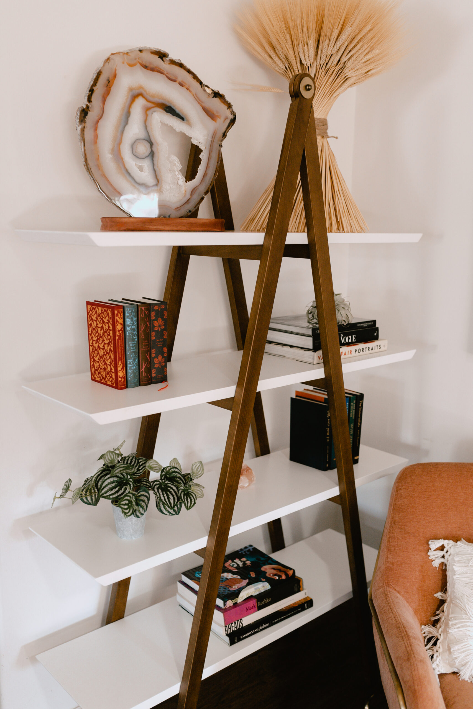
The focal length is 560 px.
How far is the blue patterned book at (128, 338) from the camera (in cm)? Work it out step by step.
Endpoints: (120, 300), (138, 386)
Physical size ≈ 18.0 cm
Size in the image = sqrt((138 - 120)^2 + (386 - 300)^2) = 88 px
Distance from the camera = focal length * physical size / size in the image = 560 * 18.0 / 88 = 114.5 cm
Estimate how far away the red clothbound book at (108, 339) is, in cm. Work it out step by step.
Endpoints: (104, 302), (108, 386)
Physical size ≈ 17.4 cm
Size in the image = sqrt((108 - 104)^2 + (386 - 302)^2) = 84 px
Distance from the camera = focal length * physical size / size in the image = 560 * 17.4 / 84 = 116.0 cm
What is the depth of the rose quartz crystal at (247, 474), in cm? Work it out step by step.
Endpoints: (245, 463), (240, 489)
Physical size ≈ 6.9 cm
Size in the image = sqrt((245 - 240)^2 + (489 - 463)^2) = 26 px
Distance from the camera = focal length * physical size / size in the image = 560 * 6.9 / 26 = 148.6 cm
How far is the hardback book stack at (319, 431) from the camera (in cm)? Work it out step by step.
Endpoints: (323, 388), (323, 470)
Physical size ≈ 23.6 cm
Size in the image = 470 - 388 = 82 px
Distance from the camera = focal length * physical size / size in the image = 560 * 23.6 / 82 = 161.2 cm
